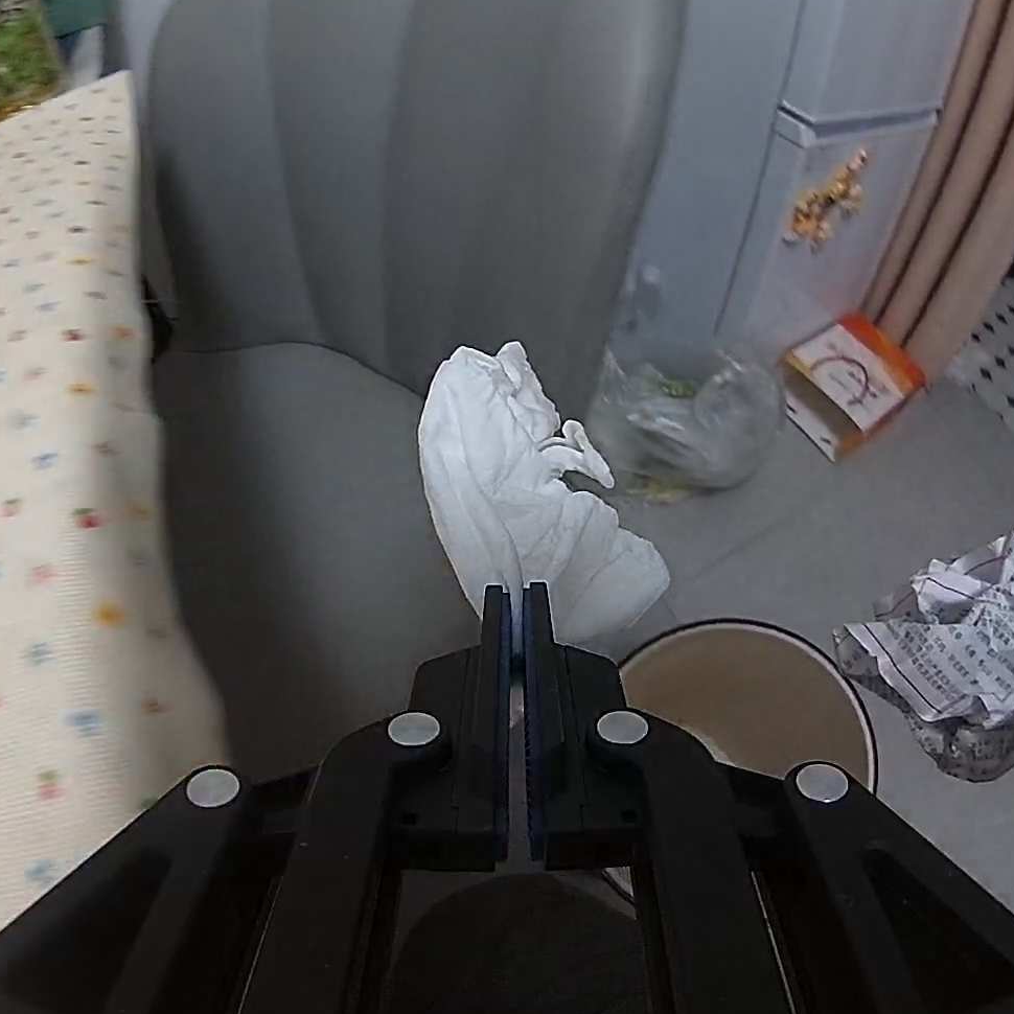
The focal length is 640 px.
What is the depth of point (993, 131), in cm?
74.5
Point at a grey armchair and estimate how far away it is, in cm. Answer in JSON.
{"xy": [413, 81], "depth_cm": 40.7}
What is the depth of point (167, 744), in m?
0.134
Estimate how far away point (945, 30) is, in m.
0.666
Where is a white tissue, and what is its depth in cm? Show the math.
Pixel: (494, 444)
Opposite edges: (441, 366), (598, 637)
Size in the image = √((598 - 441)² + (637 - 366)²) = 313 px
Actual size ≈ 7.1 cm
Depth = focal length · actual size / size in the image = 640 · 7.1 / 313 = 14.5 cm
